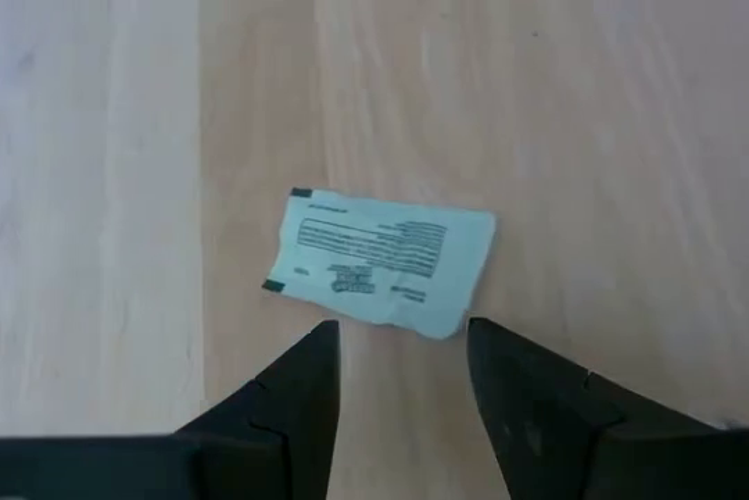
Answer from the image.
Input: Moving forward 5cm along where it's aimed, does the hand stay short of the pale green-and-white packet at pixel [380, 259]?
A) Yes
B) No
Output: B
